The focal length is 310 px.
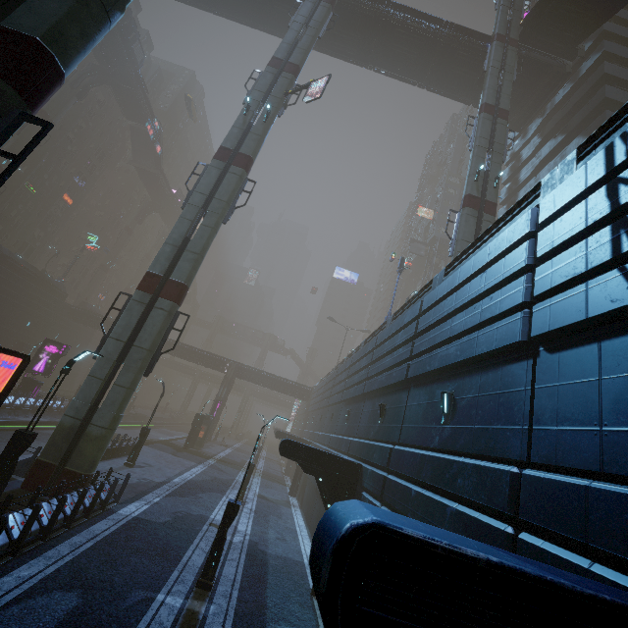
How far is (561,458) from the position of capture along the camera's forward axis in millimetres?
4902

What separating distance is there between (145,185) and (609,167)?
69378 millimetres

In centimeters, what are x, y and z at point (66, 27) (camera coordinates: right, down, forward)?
(-480, -554, 609)

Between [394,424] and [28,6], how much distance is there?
47.7ft

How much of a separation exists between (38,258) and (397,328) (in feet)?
210

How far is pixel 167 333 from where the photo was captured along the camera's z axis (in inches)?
598

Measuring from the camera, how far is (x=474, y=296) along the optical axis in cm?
890

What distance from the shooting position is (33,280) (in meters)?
41.0

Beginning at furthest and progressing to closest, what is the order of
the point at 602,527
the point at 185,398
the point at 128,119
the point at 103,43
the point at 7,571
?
the point at 185,398 > the point at 128,119 > the point at 103,43 > the point at 7,571 > the point at 602,527

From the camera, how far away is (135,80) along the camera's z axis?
43.4 metres

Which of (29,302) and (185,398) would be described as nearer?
(29,302)

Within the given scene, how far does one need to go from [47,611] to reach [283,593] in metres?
7.32

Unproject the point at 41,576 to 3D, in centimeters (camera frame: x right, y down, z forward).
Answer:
(-704, 679, 812)

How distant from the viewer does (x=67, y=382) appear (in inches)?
2101

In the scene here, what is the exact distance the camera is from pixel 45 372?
29.5 metres

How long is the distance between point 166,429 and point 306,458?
5053cm

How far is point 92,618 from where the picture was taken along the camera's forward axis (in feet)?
24.1

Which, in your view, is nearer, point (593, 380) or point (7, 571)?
point (593, 380)

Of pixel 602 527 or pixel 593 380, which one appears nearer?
pixel 602 527

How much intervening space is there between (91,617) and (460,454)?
9564mm

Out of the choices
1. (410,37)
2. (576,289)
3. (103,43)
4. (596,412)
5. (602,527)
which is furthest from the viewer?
(103,43)

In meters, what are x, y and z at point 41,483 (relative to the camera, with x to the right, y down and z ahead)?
(-10.70, 6.65, 12.34)

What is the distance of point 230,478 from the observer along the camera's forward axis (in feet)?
89.7
